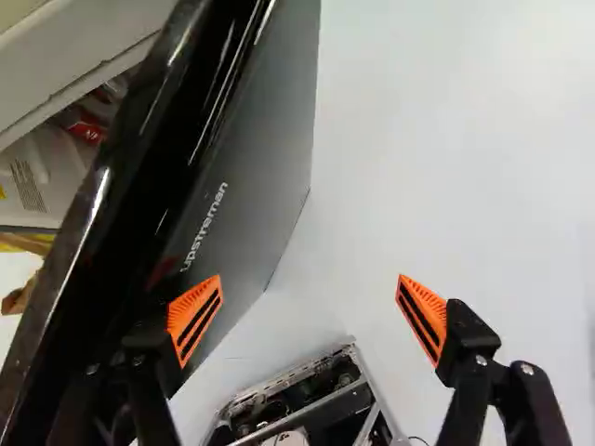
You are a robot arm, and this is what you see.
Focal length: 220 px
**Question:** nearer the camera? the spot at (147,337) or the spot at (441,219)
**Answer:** the spot at (147,337)

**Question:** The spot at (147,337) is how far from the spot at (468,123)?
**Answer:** around 1224 mm

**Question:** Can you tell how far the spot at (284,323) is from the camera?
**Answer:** around 876 mm

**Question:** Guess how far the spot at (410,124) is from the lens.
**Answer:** around 920 mm

